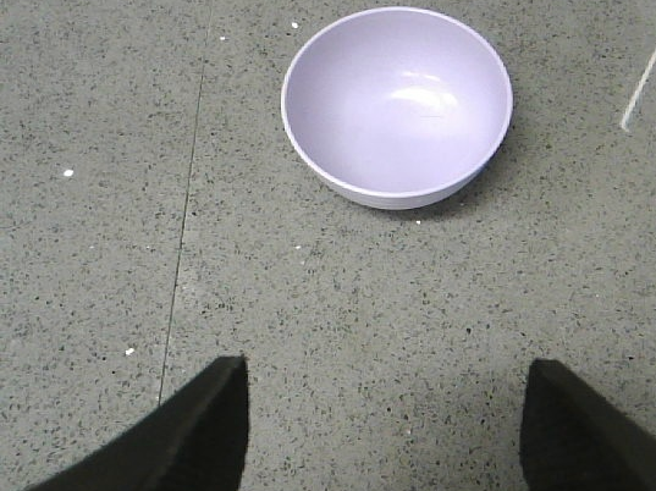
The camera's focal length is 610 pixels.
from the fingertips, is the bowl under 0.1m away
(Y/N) N
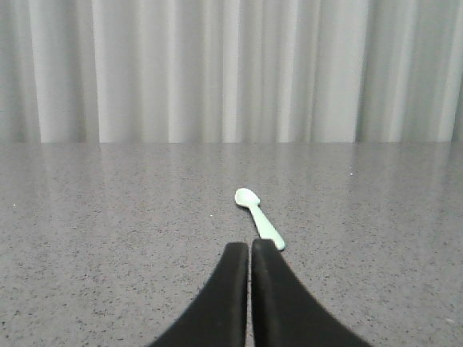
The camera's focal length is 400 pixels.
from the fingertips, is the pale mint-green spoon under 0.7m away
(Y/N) Y
